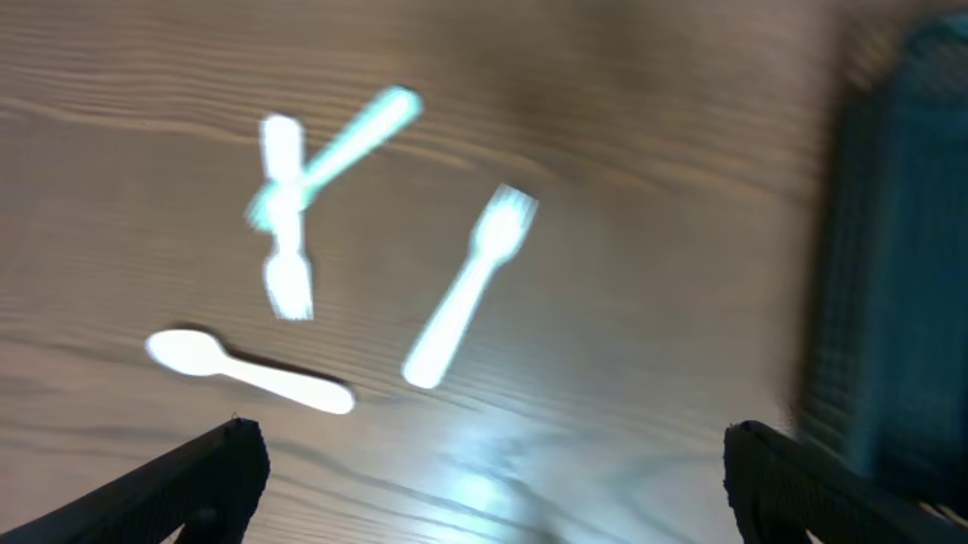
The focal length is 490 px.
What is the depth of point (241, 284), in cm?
38.7
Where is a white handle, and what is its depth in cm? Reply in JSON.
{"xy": [431, 354], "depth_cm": 36.8}
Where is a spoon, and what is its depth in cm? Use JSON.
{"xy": [186, 349], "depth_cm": 39.0}
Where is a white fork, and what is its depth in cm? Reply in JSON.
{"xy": [502, 227], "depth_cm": 36.5}
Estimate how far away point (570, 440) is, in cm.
35.8
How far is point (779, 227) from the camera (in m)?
0.35
